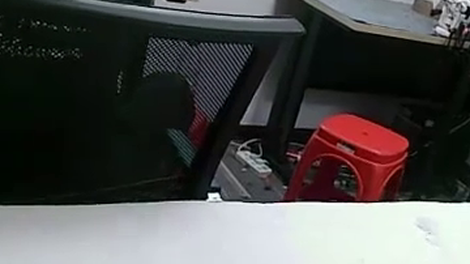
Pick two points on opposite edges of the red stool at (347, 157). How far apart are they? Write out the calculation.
Real size ≈ 30.9 cm
Edges: (300, 157), (406, 157)
Size in pixels = 406 - 300 = 106 px
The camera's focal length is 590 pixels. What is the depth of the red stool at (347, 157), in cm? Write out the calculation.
Distance from the camera = focal length * real size / size in pixels = 590 * 30.9 / 106 = 172.0 cm
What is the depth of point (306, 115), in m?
2.303
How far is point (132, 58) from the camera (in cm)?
56.1
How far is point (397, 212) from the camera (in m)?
0.679
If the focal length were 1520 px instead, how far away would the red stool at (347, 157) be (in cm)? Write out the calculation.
Distance from the camera = focal length * real size / size in pixels = 1520 * 30.9 / 106 = 443.1 cm
